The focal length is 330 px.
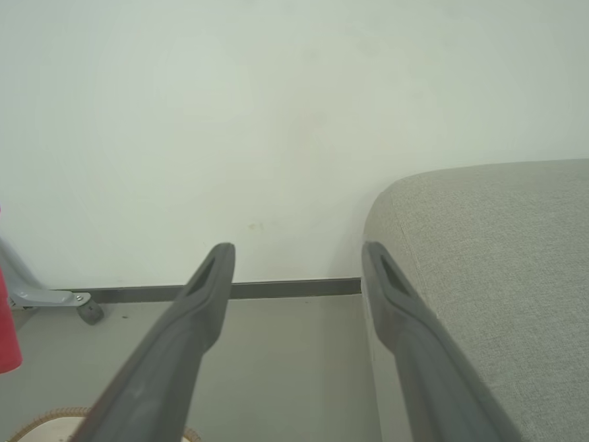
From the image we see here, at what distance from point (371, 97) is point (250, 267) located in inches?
17.50

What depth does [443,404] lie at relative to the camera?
55mm

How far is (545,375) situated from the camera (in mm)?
197

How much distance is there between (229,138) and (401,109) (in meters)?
0.302

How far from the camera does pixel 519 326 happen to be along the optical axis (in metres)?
0.231

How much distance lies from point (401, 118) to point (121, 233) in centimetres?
63.5

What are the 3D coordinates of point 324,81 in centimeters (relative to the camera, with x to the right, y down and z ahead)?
(4.9, -22.5, 53.4)

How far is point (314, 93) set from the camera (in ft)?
1.790

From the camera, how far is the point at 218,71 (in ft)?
1.792

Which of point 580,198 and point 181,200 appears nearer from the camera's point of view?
point 580,198

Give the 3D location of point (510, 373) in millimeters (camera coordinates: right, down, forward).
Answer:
(149, 105, 207)

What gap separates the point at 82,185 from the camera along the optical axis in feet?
2.268

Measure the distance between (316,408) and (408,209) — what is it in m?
0.371

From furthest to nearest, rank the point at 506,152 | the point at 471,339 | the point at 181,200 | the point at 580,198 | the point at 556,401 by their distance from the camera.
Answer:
the point at 181,200
the point at 506,152
the point at 580,198
the point at 471,339
the point at 556,401

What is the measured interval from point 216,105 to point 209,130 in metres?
0.046

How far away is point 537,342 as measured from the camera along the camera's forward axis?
0.215 m

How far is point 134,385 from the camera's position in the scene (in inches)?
2.35

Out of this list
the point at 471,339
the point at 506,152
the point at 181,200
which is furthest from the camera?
the point at 181,200

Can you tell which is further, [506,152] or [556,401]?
[506,152]

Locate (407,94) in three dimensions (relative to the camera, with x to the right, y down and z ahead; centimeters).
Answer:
(18.4, -20.6, 52.8)

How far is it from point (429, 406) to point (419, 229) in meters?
0.343

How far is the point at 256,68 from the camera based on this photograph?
537 millimetres

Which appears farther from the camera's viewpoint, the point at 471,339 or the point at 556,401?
the point at 471,339
